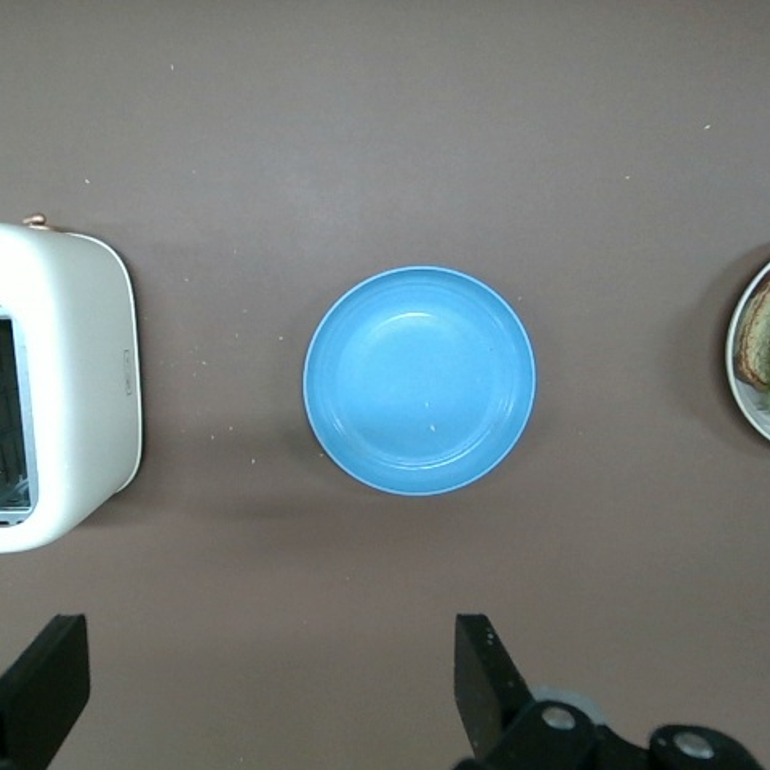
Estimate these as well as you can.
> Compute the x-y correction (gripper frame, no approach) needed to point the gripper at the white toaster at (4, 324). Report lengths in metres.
Aligning the claw with the white toaster at (4, 324) in the gripper's frame takes 0.207 m left and 0.086 m up.
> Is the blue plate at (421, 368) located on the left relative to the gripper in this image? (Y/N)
N.
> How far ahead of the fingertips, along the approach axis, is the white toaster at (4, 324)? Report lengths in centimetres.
The approach-axis offset between the TCP and the white toaster at (4, 324) is 27.9 cm.
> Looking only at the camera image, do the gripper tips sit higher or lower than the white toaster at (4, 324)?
In the camera image, the gripper tips appear lower than the white toaster at (4, 324).
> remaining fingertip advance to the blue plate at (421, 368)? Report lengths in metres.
Along the gripper's pointing direction, the blue plate at (421, 368) lies ahead of the fingertips by 0.390 m.
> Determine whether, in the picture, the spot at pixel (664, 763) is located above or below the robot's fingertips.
In the picture, the spot at pixel (664, 763) is below the robot's fingertips.
